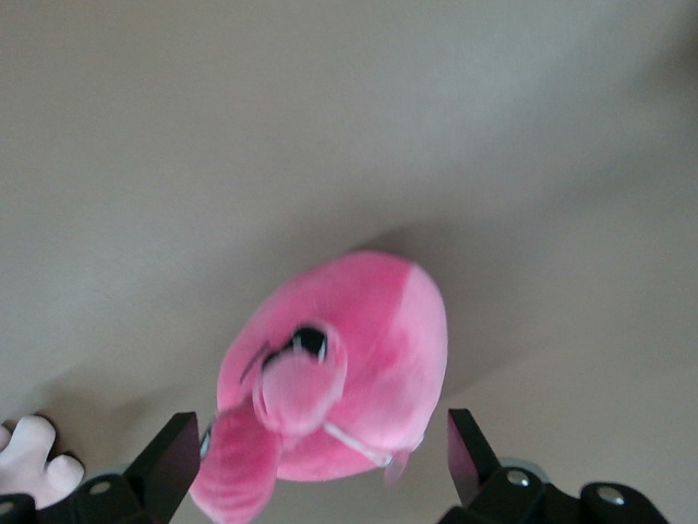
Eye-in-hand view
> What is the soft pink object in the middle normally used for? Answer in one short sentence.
It is normally used for playing with or cuddling.
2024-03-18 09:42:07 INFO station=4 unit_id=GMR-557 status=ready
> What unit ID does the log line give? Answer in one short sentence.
The unit ID in the log line is GMR-557.
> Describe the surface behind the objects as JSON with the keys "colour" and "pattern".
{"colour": "greyish beige", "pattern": "plain"}
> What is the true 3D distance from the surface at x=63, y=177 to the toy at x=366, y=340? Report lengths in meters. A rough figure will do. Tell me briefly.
The surface at x=63, y=177 and the toy at x=366, y=340 sit about 0.33 meters from each other.
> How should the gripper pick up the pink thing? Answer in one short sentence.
Close the jaws gently around its body, since it is soft and will squash.
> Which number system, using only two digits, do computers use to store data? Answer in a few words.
The binary system
